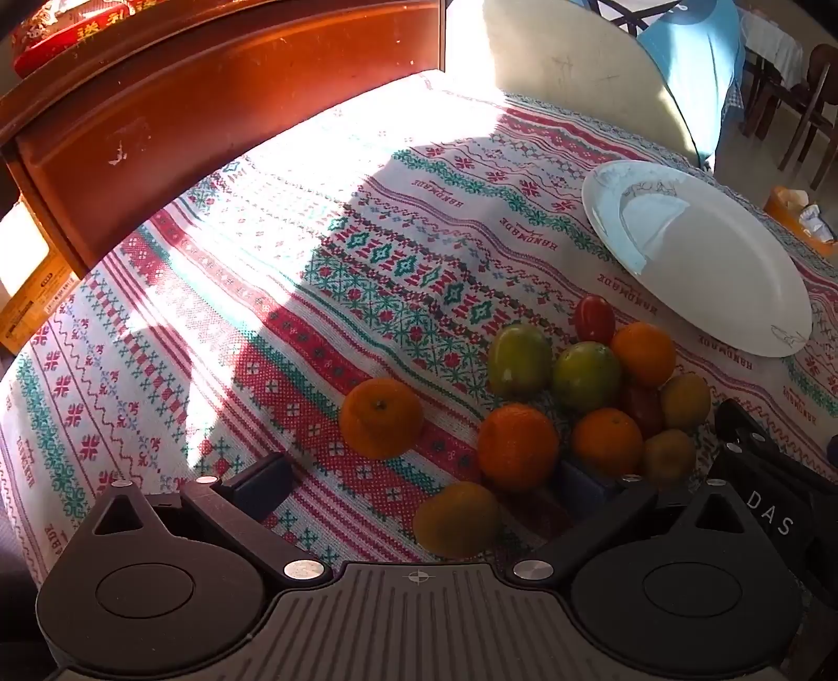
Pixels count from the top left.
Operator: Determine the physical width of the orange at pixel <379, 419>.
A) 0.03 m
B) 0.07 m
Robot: A
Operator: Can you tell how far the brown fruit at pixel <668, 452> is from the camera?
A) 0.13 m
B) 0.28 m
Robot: A
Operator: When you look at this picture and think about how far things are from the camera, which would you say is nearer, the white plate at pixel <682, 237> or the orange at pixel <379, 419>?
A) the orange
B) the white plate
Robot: A
